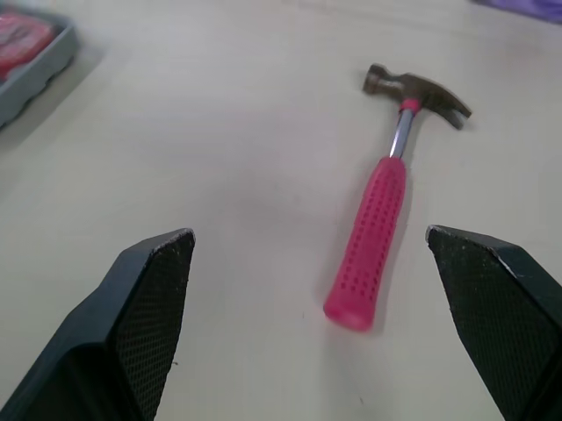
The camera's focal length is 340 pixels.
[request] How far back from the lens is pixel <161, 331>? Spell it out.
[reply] seven centimetres
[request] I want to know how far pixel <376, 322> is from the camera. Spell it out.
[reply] sixteen centimetres
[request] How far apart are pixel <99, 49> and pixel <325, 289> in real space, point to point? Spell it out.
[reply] twenty-four centimetres
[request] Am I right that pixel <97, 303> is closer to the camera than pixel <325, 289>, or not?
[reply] yep
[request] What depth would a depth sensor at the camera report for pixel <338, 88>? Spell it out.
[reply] twenty-four centimetres
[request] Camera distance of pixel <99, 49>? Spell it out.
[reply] twenty-six centimetres
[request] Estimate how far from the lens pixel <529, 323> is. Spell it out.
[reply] six centimetres
